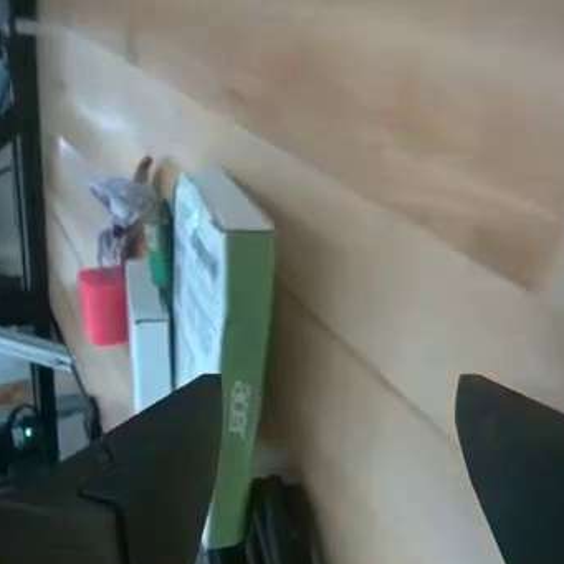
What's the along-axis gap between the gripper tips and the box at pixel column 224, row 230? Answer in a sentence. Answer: Only counting the approach direction, the box at pixel column 224, row 230 is forward of the fingertip plane by 2 inches.
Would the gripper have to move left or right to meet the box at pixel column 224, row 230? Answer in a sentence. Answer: From the hand's current position, the box at pixel column 224, row 230 is to the left.
